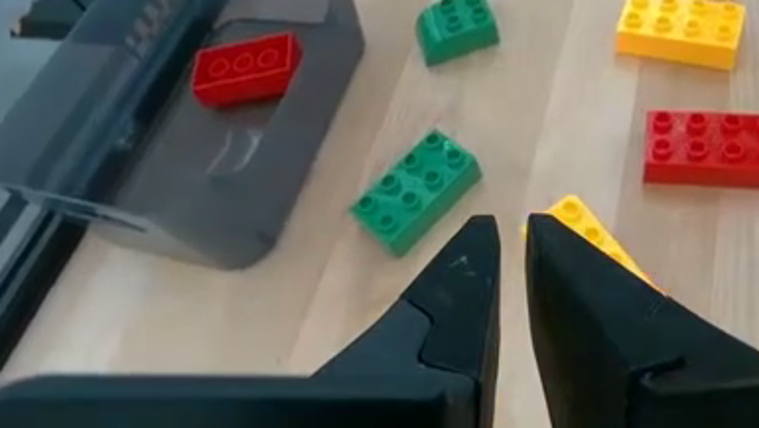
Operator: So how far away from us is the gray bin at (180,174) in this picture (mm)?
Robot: 387 mm.
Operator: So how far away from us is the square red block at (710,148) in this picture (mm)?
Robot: 306 mm.
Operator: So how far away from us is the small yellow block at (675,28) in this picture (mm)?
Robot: 348 mm.
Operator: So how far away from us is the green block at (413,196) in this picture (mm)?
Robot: 322 mm.
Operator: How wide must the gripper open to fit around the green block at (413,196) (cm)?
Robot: 3.4 cm or so.
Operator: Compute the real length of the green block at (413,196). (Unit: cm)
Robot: Probably 6.3 cm.
